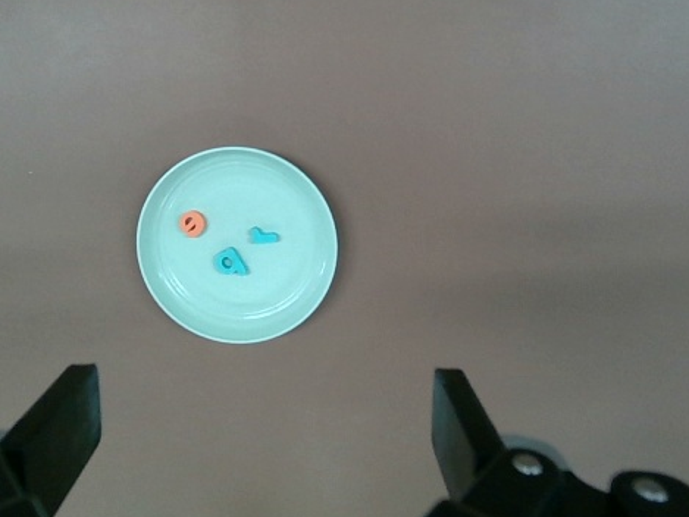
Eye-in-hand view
Query: Is the closest approach of the TCP's axis to the green plate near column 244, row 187 within 3.2 cm? Reply YES or NO.
Result: NO
Query: How far does the camera sit from the green plate (cm)? A rough figure will do. Just the number.
Result: 57
